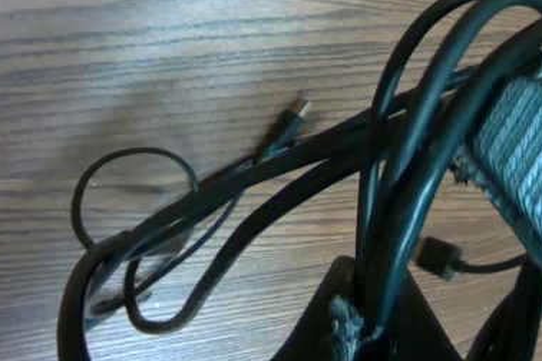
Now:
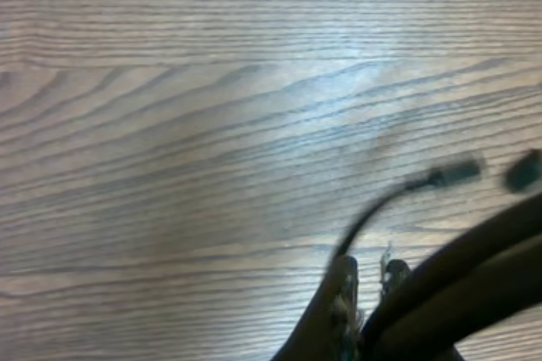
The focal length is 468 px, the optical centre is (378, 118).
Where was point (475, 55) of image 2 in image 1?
[330, 2]
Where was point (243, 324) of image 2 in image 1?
[28, 271]
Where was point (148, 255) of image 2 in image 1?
out of view
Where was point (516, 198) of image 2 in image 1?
hidden
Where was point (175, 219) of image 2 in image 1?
out of view
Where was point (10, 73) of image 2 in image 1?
out of view
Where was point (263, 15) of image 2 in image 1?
out of view
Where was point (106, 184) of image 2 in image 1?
out of view
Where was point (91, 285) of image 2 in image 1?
out of view
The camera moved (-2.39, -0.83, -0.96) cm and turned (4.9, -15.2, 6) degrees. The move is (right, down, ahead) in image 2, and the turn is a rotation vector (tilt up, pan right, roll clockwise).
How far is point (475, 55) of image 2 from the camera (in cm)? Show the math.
Match in image 1: (330, 2)
Lens distortion: small
With the camera's turn undone = (330, 2) rotated by (-4.9, 15.2, -6) degrees = (445, 42)
Shift in x = 445 - 475 = -30 px
Pixels from centre = 445 - 378 = 67 px
Depth = (focal length × move right - pixels from centre × move ahead) / shift = (468 × (-2.39) - 67 × (-0.96)) / (-30) = (-1118.52 - (-64.32)) / (-30) = -1054.2 / (-30) = 35.1 cm
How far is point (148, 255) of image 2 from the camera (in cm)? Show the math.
Match in image 1: out of view, so can't triangulate
Estimated depth ≈ 29.2 cm
